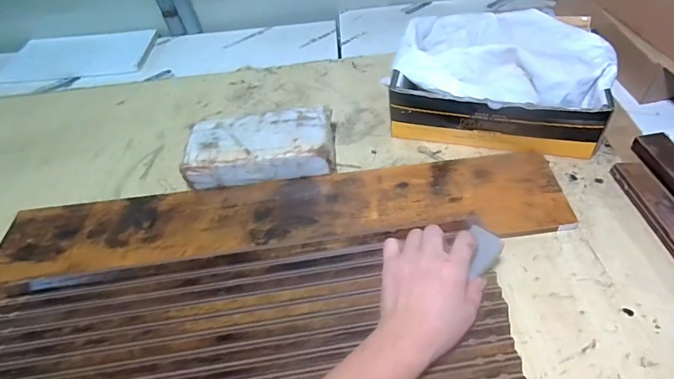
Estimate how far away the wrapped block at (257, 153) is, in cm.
61.9
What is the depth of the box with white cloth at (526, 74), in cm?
65.4
